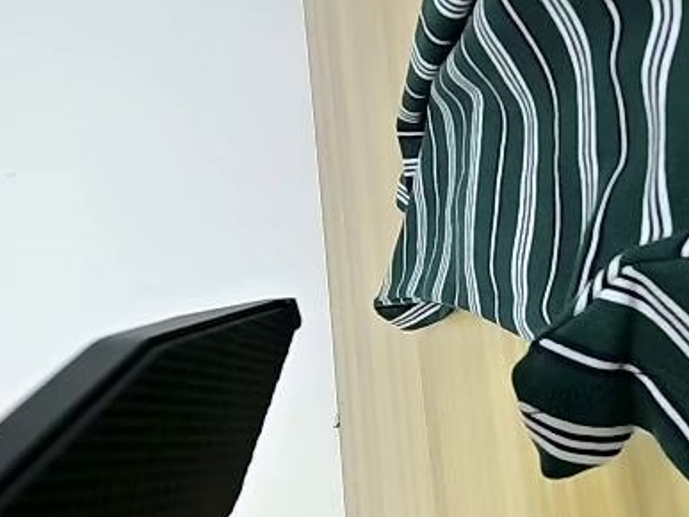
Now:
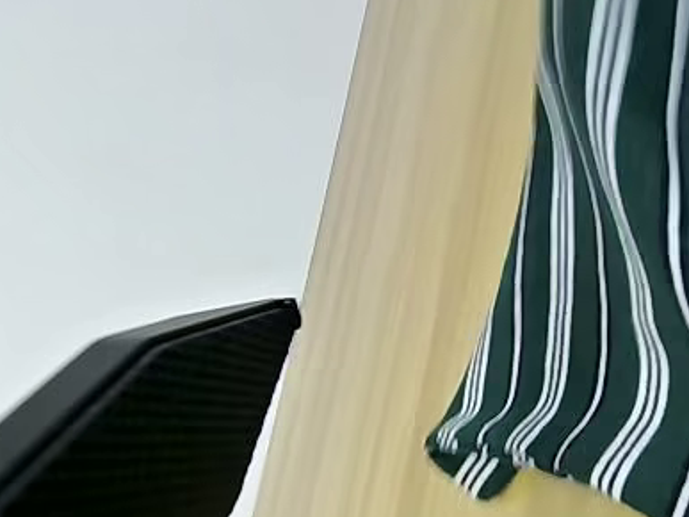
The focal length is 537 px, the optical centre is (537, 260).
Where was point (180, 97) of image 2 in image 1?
[173, 268]
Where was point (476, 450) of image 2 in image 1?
moved
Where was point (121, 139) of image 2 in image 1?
[135, 320]
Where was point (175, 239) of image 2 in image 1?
hidden
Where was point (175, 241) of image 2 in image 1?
hidden
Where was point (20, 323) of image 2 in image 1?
hidden
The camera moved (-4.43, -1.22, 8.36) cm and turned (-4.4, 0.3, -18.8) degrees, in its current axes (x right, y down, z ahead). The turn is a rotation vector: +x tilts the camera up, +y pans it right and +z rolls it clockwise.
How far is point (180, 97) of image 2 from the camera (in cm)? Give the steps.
In image 1: (173, 268)
Lens distortion: small
Corrected for the turn = (173, 268) rotated by (4.4, -0.3, 18.8) degrees = (189, 107)
Parallax in y = 107 − 97 = 10 px
Pixels from centre = 107 − 260 = -153 px
Depth = (focal length × move down − pixels from centre × move ahead) / parallax = (537 × (-1.22) − (-153) × 8.36) / 10 = (-655.14 − (-1279.08)) / 10 = 623.94 / 10 = 62.4 cm
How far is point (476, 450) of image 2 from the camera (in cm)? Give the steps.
In image 1: it moved, so can't triangulate
Depth by eye ≈ 20.0 cm
